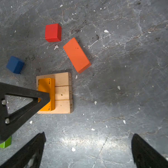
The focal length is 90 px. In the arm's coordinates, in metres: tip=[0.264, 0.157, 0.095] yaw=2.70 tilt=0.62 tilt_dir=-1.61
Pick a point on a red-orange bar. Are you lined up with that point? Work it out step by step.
Red-orange bar: at (77, 55)
Going straight down, the gripper lands at: (99, 117)
Offset right in the image ≈ -0.039 m
Offset up in the image ≈ 0.110 m
Image right, in the arm's axes = (cos(yaw), sin(yaw)) = (cos(2.70), sin(2.70)) = (-0.904, 0.427)
Image up, in the arm's axes = (-sin(yaw), cos(yaw)) = (-0.427, -0.904)
Move = offset right * image right + offset up * image up = -0.039 * (-0.904, 0.427) + 0.110 * (-0.427, -0.904) = (-0.012, -0.116) m
Goal = tip + move = (0.264, 0.157) + (-0.012, -0.116) = (0.252, 0.041) m
Distance to move = sqrt((-0.012)^2 + (-0.116)^2) = 0.117 m
Lined up (within 0.02 m)? 0.117 >= 0.02, so no
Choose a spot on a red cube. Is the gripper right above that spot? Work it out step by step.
Red cube: at (53, 32)
Going straight down, the gripper lands at: (99, 117)
Offset right in the image ≈ -0.090 m
Offset up in the image ≈ 0.160 m
Image right, in the arm's axes = (cos(yaw), sin(yaw)) = (cos(2.70), sin(2.70)) = (-0.904, 0.427)
Image up, in the arm's axes = (-sin(yaw), cos(yaw)) = (-0.427, -0.904)
Move = offset right * image right + offset up * image up = -0.090 * (-0.904, 0.427) + 0.160 * (-0.427, -0.904) = (0.013, -0.183) m
Goal = tip + move = (0.264, 0.157) + (0.013, -0.183) = (0.277, -0.026) m
Distance to move = sqrt(0.013^2 + (-0.183)^2) = 0.183 m
Lined up (within 0.02 m)? 0.183 >= 0.02, so no
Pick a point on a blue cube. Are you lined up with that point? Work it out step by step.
Blue cube: at (15, 64)
Going straight down, the gripper lands at: (99, 117)
Offset right in the image ≈ -0.189 m
Offset up in the image ≈ 0.105 m
Image right, in the arm's axes = (cos(yaw), sin(yaw)) = (cos(2.70), sin(2.70)) = (-0.904, 0.427)
Image up, in the arm's axes = (-sin(yaw), cos(yaw)) = (-0.427, -0.904)
Move = offset right * image right + offset up * image up = -0.189 * (-0.904, 0.427) + 0.105 * (-0.427, -0.904) = (0.126, -0.176) m
Goal = tip + move = (0.264, 0.157) + (0.126, -0.176) = (0.390, -0.019) m
Distance to move = sqrt(0.126^2 + (-0.176)^2) = 0.216 m
Lined up (within 0.02 m)? 0.216 >= 0.02, so no
